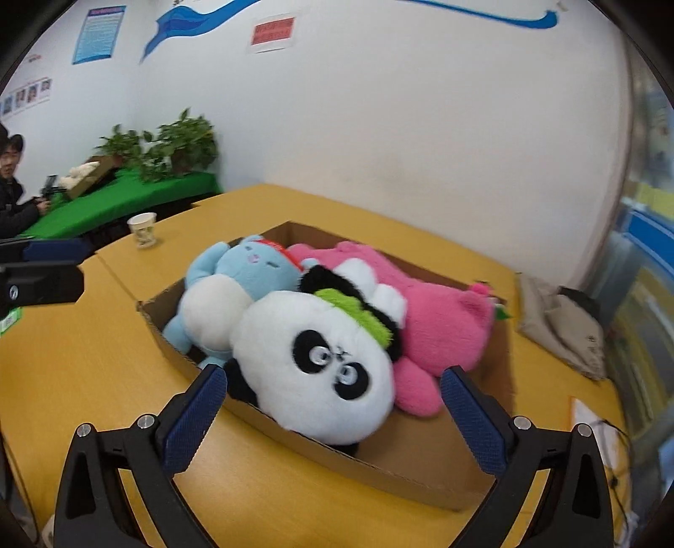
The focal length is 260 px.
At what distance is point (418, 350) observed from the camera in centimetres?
29.7

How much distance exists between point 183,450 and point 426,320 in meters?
0.285

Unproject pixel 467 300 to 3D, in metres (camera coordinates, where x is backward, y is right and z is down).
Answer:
(-0.284, 0.164, 0.011)

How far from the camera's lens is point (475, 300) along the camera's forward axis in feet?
0.913

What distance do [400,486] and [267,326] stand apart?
0.612 feet

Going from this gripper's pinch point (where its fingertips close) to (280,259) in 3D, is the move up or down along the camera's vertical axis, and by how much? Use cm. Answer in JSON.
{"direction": "up", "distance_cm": 7.6}

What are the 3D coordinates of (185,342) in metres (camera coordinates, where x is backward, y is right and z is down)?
(-0.272, -0.177, 0.062)

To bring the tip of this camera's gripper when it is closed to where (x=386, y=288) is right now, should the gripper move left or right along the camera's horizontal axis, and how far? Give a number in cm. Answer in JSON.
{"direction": "right", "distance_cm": 5.9}

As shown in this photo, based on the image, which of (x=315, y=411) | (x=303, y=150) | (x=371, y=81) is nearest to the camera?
(x=315, y=411)

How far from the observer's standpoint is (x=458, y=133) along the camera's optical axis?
0.632 metres

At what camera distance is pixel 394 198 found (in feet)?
2.785

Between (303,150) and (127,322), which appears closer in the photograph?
(127,322)

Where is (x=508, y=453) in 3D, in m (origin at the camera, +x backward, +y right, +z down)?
(-0.053, 0.053, 0.049)

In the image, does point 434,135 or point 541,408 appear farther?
point 434,135

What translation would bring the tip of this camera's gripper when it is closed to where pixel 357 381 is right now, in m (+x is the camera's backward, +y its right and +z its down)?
(-0.073, 0.019, 0.037)

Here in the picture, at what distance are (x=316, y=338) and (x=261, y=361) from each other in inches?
1.89

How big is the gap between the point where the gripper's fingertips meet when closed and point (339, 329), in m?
0.090

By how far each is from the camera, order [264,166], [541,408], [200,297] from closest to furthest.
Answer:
[200,297] < [541,408] < [264,166]

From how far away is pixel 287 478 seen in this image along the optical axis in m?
0.211

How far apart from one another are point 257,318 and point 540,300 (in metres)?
0.692

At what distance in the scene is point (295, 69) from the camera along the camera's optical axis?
728 millimetres

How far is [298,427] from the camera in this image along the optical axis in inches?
7.14

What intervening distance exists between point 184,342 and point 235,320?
3.20 inches

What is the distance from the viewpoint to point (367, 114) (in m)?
0.730

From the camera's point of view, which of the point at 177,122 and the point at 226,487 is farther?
the point at 177,122

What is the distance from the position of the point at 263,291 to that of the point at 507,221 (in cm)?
80.1

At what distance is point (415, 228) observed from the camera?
0.845 meters
